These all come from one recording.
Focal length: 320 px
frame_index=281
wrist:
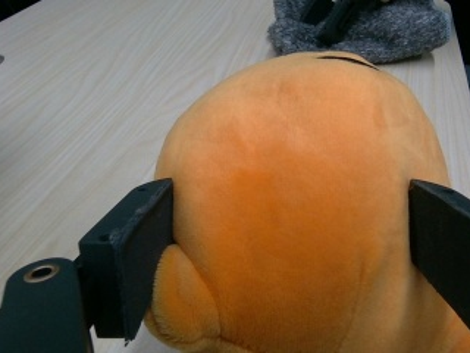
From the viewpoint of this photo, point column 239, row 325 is 8 cm away.
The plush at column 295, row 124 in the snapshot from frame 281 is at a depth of 9 cm.
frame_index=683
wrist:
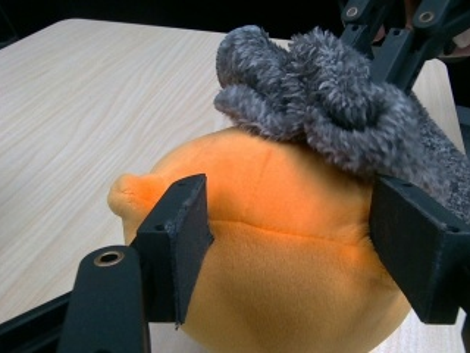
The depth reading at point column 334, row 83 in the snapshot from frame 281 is 9 cm.
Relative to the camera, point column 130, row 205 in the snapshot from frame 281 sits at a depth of 8 cm.
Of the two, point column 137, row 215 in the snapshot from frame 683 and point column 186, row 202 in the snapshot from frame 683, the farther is point column 137, row 215 in the snapshot from frame 683.
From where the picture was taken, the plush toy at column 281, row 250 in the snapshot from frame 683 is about 9 cm away.
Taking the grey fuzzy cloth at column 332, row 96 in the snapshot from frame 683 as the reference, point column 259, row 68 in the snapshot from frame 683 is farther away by 3 cm.
